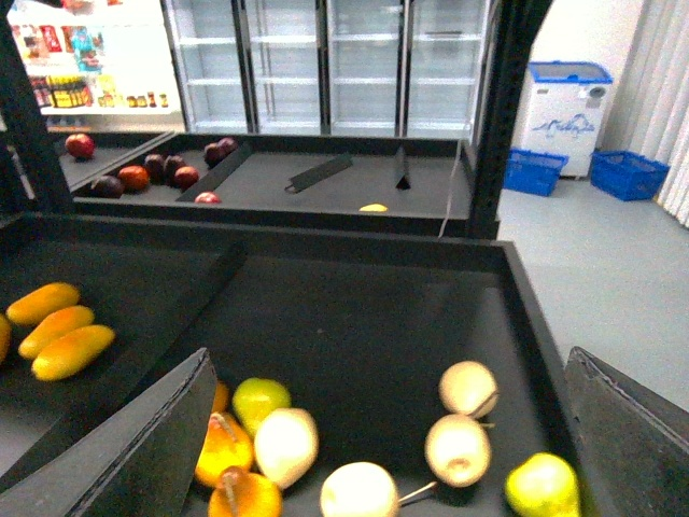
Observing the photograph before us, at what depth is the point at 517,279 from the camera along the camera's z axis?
806 millimetres

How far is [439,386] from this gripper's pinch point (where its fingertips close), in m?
0.56

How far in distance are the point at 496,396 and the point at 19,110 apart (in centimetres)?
117.4

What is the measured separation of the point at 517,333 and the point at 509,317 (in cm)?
4.8

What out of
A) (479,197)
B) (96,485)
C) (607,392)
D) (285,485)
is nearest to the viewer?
(96,485)

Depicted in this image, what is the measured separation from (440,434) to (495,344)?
10.80 inches

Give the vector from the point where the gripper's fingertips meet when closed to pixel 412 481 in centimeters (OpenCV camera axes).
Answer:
(7.5, 24.4, 41.9)

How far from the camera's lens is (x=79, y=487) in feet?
0.20

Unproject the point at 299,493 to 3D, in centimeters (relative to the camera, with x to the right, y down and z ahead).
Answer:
(-5.4, 27.6, 51.0)

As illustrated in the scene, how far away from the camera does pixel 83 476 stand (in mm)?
63

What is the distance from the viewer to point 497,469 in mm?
535

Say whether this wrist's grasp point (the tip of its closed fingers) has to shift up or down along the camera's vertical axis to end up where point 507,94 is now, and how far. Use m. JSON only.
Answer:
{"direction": "up", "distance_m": 0.346}

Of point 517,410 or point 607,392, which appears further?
point 517,410

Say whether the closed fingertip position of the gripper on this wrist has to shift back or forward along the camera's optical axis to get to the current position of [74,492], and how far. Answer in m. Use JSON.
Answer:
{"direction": "back", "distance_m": 0.040}

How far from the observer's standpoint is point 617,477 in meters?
0.08

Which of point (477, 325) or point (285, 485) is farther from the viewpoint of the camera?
point (477, 325)

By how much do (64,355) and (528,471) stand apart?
67.0cm

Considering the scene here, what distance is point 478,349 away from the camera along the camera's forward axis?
729mm

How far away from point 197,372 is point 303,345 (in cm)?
66.8

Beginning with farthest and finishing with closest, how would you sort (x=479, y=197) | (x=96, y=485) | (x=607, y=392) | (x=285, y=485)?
1. (x=479, y=197)
2. (x=285, y=485)
3. (x=607, y=392)
4. (x=96, y=485)

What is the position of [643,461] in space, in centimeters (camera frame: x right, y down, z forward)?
(5.4, 3.6, 7.7)

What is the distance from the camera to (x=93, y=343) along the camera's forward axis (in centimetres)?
69.5

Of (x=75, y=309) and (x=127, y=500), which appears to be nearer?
(x=127, y=500)

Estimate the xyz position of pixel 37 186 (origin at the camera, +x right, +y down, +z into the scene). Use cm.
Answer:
(-78.2, -19.5, 107.9)

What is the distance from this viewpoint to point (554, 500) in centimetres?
43.8

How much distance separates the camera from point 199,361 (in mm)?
93

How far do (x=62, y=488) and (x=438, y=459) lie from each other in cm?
50.2
